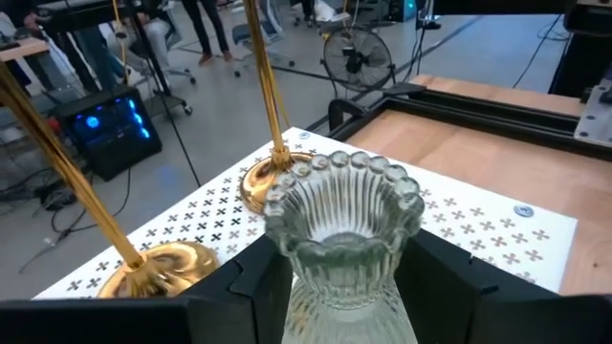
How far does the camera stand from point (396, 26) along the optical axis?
12.939ft

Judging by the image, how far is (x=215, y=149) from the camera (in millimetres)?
2200

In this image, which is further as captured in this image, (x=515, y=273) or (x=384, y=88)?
(x=384, y=88)

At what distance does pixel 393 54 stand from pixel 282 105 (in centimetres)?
141.1

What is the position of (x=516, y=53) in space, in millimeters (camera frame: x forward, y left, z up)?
(2794, -1901, 1106)

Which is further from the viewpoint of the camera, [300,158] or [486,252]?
[300,158]

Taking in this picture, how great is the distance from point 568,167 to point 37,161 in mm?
3020

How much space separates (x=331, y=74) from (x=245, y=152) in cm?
97.1

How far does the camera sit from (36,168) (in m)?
2.203

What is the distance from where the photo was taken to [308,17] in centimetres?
448.1

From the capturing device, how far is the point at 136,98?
2.098 metres

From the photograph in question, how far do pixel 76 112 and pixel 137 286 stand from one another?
7.253 ft

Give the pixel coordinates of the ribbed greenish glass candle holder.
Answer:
[341,238]

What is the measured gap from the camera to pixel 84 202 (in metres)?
0.117

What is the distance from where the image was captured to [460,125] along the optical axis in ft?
1.644

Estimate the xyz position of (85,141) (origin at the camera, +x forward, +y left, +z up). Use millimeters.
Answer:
(1938, 1409, 210)

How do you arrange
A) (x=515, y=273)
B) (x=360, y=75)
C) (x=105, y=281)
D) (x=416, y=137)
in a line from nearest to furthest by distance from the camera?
(x=515, y=273) → (x=105, y=281) → (x=416, y=137) → (x=360, y=75)

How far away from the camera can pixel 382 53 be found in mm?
2210
